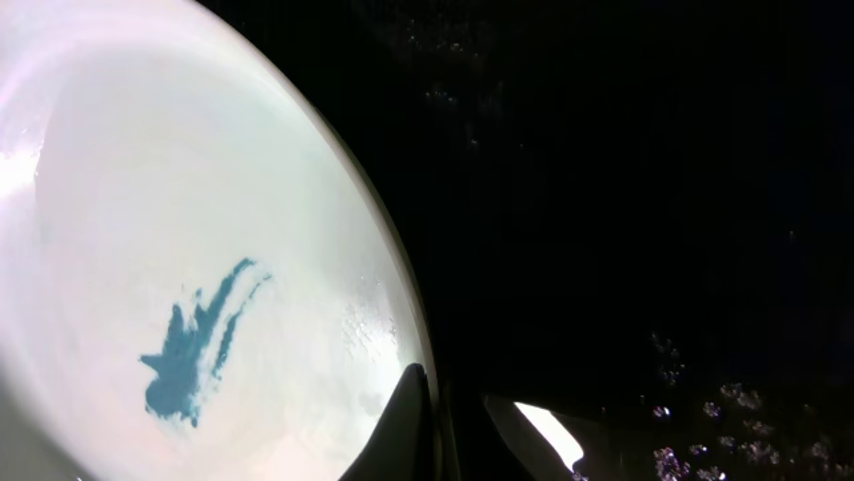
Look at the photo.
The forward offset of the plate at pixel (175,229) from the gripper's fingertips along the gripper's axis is 33 mm.
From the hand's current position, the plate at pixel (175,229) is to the left.
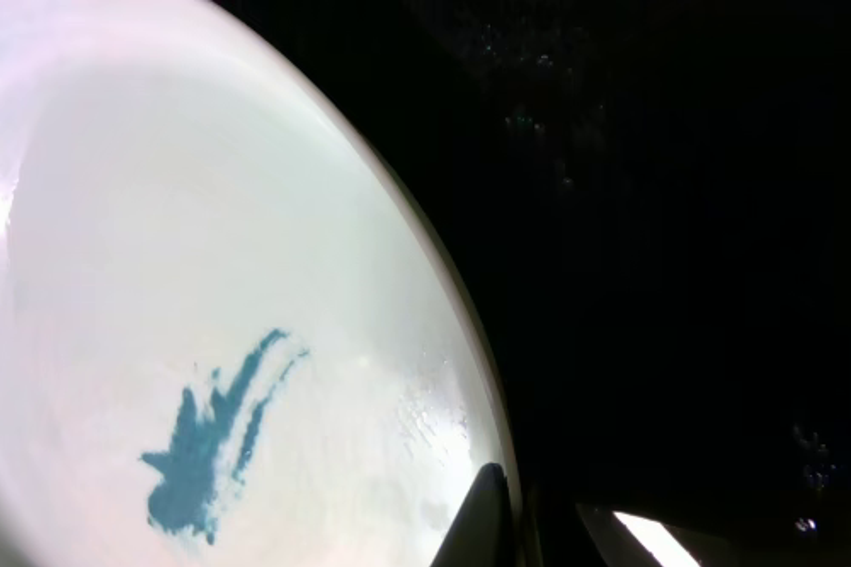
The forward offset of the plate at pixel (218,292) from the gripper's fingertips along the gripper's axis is 30 mm.
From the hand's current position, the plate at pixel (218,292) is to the left.
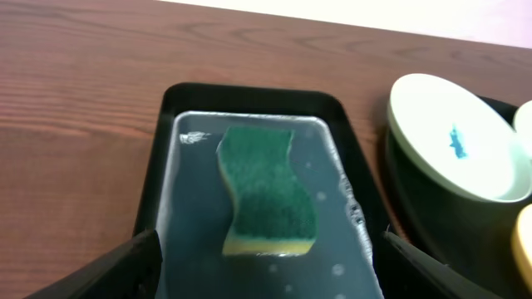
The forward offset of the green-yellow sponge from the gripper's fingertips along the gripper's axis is 112 mm.
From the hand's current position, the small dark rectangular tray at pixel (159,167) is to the left.
